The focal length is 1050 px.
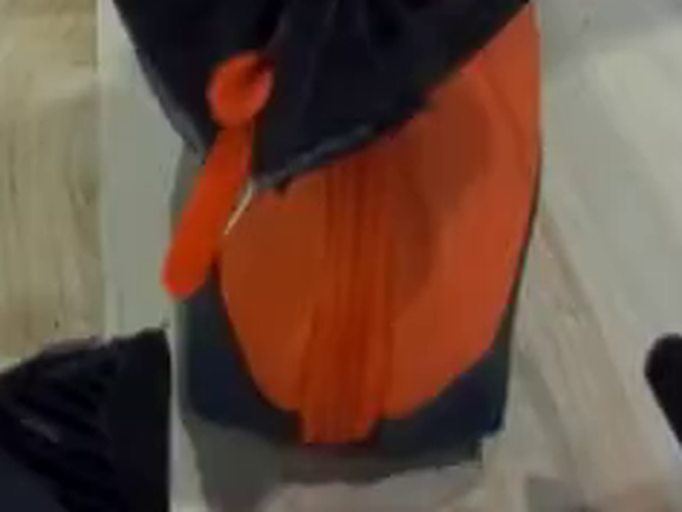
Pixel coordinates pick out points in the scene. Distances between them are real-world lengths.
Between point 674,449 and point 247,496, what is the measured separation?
11.1cm

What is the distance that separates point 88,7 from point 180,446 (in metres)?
0.18

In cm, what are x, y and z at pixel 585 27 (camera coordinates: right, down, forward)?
(8.8, -8.4, 40.7)

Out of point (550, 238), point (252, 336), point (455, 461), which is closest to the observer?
point (252, 336)

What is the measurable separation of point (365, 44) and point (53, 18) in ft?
0.79

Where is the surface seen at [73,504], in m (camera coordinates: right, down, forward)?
(-0.036, 0.033, 0.136)

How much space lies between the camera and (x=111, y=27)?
0.35 meters

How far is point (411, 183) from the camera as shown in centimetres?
20.4

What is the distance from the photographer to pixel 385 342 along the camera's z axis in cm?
21.6

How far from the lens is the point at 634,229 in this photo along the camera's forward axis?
33.5 cm

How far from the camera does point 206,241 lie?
184 millimetres

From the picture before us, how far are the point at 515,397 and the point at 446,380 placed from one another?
0.06m

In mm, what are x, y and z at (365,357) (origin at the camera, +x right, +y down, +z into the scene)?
(5, 21, 218)

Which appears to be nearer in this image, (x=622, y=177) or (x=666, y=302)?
(x=666, y=302)

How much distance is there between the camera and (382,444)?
256 millimetres

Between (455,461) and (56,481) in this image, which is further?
(455,461)

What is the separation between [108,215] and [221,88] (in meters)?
0.15

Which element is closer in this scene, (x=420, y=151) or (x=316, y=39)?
(x=316, y=39)

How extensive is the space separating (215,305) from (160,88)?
84mm

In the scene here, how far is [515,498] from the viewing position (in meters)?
0.26

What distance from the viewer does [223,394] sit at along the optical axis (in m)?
0.25

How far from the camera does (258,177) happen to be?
16.2 cm

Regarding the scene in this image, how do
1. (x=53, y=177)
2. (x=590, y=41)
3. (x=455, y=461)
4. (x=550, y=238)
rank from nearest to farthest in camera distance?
(x=455, y=461), (x=53, y=177), (x=550, y=238), (x=590, y=41)
